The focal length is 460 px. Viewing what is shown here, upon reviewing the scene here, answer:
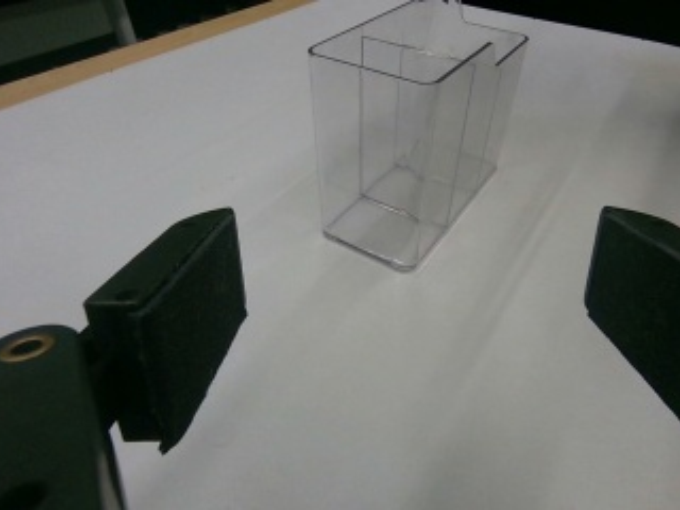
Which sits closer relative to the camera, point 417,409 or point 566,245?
point 417,409

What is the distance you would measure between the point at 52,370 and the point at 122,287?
0.049ft

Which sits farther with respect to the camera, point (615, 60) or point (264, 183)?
point (615, 60)

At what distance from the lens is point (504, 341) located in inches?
8.21

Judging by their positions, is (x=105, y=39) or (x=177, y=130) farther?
(x=105, y=39)

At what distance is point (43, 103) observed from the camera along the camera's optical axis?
398mm

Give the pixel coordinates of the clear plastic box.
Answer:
(411, 128)

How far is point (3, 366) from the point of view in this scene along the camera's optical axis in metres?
0.067

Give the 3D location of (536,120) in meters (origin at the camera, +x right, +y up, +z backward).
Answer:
(0.160, 0.110, -0.361)

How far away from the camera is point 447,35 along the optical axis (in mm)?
273

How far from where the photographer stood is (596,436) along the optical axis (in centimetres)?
17.3

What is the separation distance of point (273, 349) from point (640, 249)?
0.543 ft

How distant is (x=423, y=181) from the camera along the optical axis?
203 millimetres

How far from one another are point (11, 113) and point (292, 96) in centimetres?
21.8

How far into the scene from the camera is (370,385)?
19.5cm

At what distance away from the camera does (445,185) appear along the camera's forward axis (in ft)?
0.751

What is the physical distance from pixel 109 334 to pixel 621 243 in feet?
0.282

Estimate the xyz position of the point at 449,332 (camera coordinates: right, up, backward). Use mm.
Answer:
(52, -37, -213)
